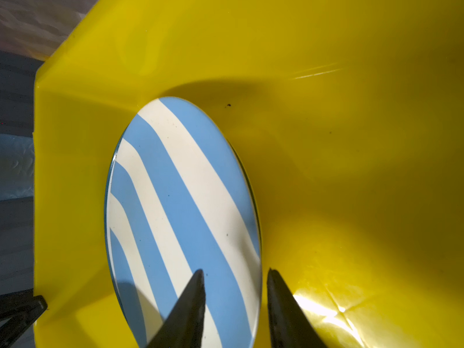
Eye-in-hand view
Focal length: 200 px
To get my fingers lined up with the blue-white striped plate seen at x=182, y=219, which way and how far do I move sideways?
Answer: I'd say 38 mm left.
Would the hand remain short of the blue-white striped plate following a 29 mm forward move along its axis? True or false?
Answer: true
